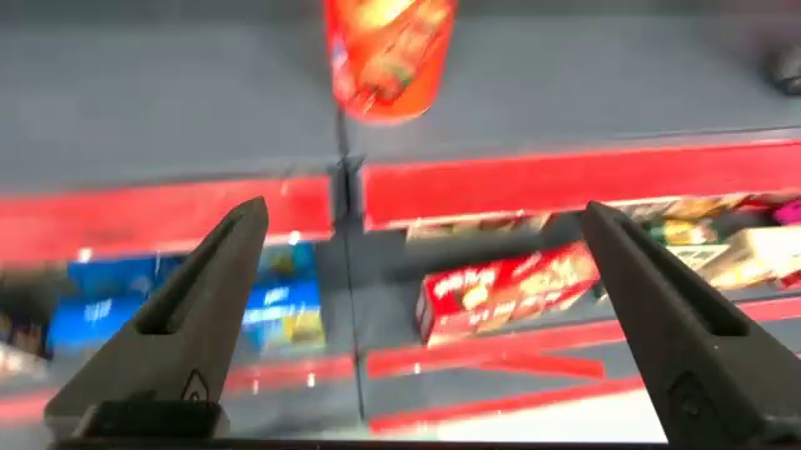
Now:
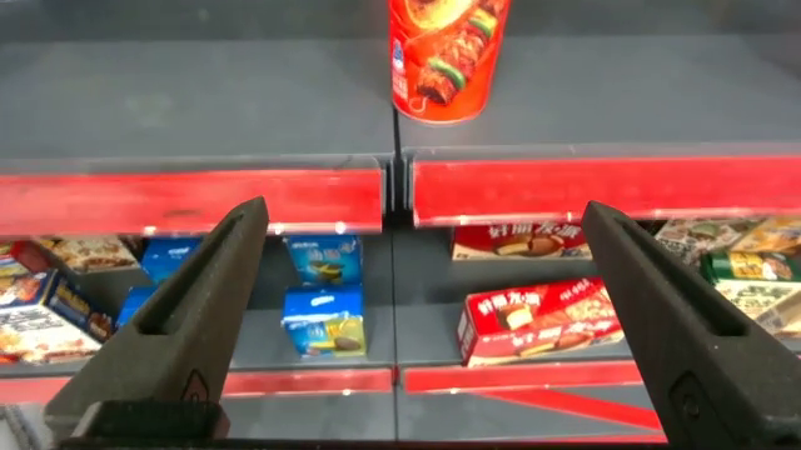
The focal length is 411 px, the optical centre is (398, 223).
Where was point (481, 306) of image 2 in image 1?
[438, 288]
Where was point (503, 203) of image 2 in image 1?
[455, 204]
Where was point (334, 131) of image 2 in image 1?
[274, 135]
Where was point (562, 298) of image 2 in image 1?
[515, 273]
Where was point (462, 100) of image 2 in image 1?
[409, 97]
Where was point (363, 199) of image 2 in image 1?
[311, 207]
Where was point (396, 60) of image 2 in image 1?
[337, 56]
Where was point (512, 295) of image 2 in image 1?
[468, 274]
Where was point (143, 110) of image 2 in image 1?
[43, 117]
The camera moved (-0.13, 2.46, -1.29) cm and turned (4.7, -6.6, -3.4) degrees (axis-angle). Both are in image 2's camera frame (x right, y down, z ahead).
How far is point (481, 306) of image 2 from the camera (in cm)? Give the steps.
Match in image 1: (438, 288)
Lens distortion: small
Without the rotation = (438, 288) rotated by (-4.7, 6.6, 3.4) degrees = (483, 328)
Disparity in y = 328 - 306 = 22 px
Pixels from centre = 328 - 223 = 105 px
Depth = (focal length * move down - pixels from centre * move ahead) / disparity = (411 * 2.46 - 105 * (-1.29)) / 22 = (1011.06 - (-135.45)) / 22 = 1146.51 / 22 = 52.1 cm
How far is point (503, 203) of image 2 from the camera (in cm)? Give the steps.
Match in image 1: (455, 204)
Lens distortion: small
Without the rotation = (455, 204) rotated by (-4.7, 6.6, 3.4) degrees = (504, 243)
Disparity in y = 243 - 203 = 40 px
Pixels from centre = 243 - 223 = 20 px
Depth = (focal length * move down - pixels from centre * move ahead) / disparity = (411 * 2.46 - 20 * (-1.29)) / 40 = (1011.06 - (-25.8)) / 40 = 1036.86 / 40 = 25.9 cm
